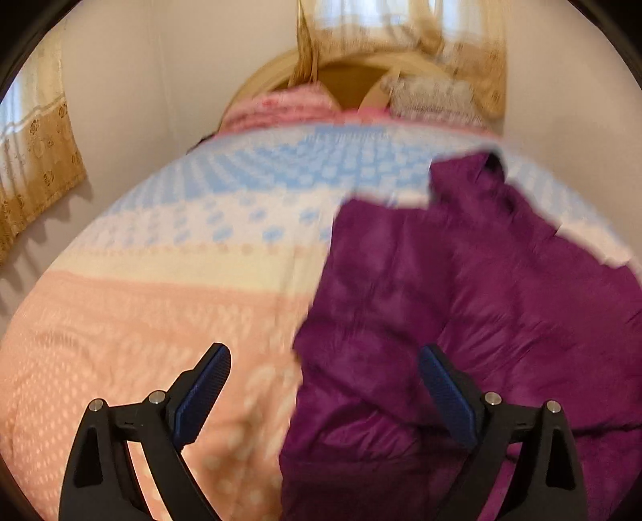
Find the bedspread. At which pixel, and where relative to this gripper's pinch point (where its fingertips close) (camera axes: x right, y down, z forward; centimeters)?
[160,280], offset (-20.1, -2.8, 12.9)

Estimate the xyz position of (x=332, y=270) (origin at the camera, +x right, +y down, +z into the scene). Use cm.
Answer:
(0.7, -0.4, 19.3)

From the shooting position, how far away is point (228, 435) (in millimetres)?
138

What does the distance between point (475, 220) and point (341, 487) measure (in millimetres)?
302

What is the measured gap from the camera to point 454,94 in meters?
1.031

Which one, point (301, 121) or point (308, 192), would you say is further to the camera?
point (301, 121)

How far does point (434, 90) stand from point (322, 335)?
1589mm

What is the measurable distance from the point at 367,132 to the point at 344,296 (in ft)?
2.595

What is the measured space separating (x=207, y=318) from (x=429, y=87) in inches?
63.65

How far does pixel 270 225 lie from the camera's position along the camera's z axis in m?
0.321

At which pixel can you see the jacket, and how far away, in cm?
(481,300), 17.9 cm

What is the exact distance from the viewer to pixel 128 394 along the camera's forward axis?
150 mm

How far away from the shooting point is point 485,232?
0.808ft

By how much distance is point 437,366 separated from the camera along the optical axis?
8.6 cm

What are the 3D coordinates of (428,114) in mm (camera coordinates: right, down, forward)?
(575, -879, 1051)

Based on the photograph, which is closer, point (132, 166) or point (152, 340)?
point (152, 340)

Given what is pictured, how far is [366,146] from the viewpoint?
1.975 feet

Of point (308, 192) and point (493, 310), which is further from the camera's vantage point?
point (308, 192)

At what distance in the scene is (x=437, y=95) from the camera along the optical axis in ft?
3.418

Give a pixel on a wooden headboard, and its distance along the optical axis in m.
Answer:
[352, 76], 1.189 m
